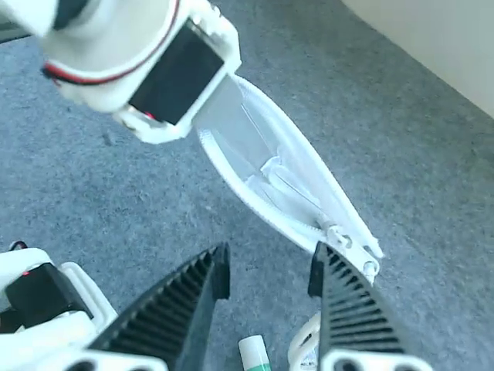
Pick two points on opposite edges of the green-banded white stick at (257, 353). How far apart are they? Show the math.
Real span ≈ 2.0 cm
Opposite edges: (241, 357), (266, 352)
Span in the image = sqrt((266 - 241)^2 + (357 - 352)^2) = 25 px
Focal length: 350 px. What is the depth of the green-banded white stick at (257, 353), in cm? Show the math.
Depth = focal length * real span / span in the image = 350 * 2.0 / 25 = 28.0 cm
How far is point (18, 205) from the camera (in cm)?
34.3
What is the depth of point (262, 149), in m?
0.175
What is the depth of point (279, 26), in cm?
56.7
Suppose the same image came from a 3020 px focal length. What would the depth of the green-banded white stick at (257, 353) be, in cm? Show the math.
Depth = focal length * real span / span in the image = 3020 * 2.0 / 25 = 241.6 cm
